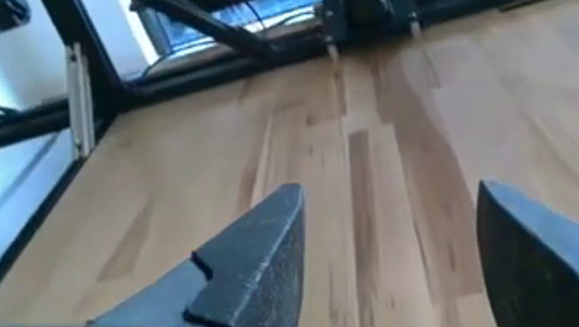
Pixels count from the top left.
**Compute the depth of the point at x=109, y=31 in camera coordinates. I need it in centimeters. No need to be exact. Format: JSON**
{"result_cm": 80}

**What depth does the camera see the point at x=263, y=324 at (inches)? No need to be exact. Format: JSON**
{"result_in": 3}

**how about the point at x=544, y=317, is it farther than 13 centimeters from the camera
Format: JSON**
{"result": false}

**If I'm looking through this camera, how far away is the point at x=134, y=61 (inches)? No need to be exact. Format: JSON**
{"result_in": 34}

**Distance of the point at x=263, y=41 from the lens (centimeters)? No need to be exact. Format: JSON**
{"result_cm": 75}

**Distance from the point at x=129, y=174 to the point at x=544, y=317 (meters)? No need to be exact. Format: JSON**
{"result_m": 0.60}

